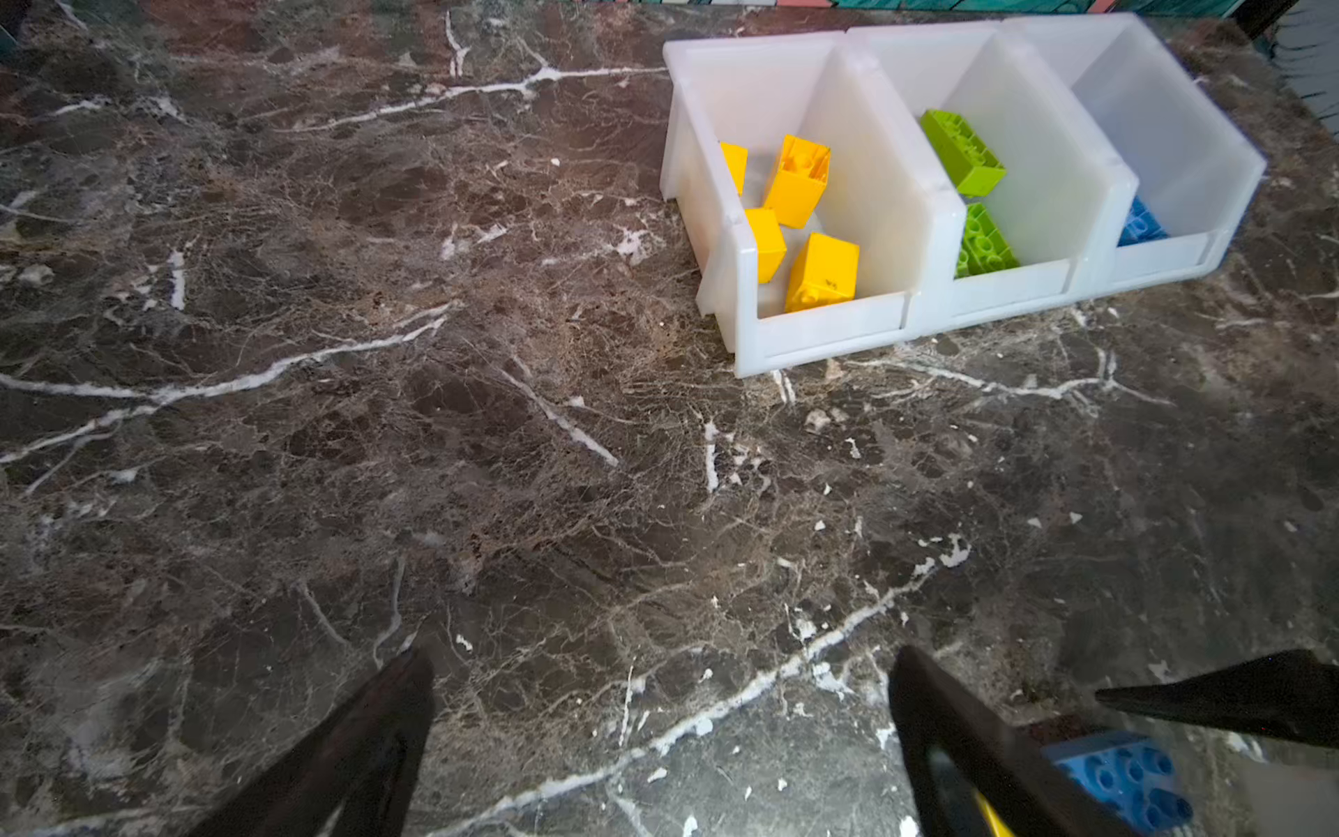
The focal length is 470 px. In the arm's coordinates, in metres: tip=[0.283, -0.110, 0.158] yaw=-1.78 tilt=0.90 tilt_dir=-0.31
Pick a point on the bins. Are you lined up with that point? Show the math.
Bins: at (834, 326)
Spot straight below the gripper: (614, 650)
Error right in the image ≈ 0.116 m
Error up in the image ≈ 0.151 m
Image right, in the arm's axes = (cos(yaw), sin(yaw)) = (cos(-1.78), sin(-1.78)) = (-0.208, -0.978)
Image up, in the arm's axes = (-sin(yaw), cos(yaw)) = (0.978, -0.208)
Move = error right × image right + error up × image up = 0.116 × (-0.208, -0.978) + 0.151 × (0.978, -0.208) = (0.124, -0.145) m
New position = tip + move = (0.283, -0.110) + (0.124, -0.145) = (0.407, -0.255) m
Distance to move = √(0.124² + (-0.145)²) = 0.191 m
Lined up (within 0.02 m)? 0.191 ≥ 0.02, so no
